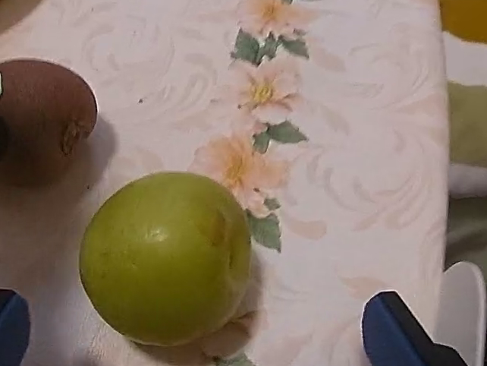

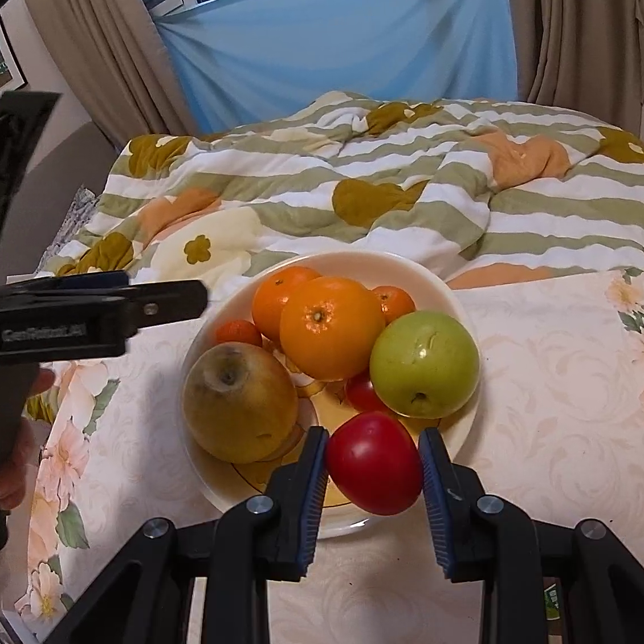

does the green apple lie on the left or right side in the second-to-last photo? left
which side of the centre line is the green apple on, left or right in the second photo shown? right
